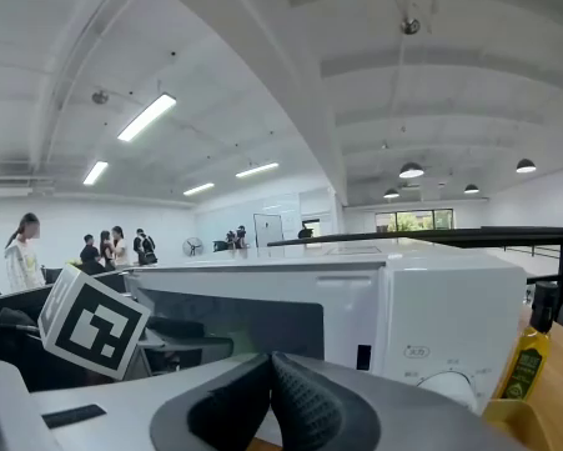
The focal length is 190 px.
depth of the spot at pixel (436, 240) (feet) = 2.1
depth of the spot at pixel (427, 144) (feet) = 15.0
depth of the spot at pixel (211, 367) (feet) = 0.2
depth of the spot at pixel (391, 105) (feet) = 11.4
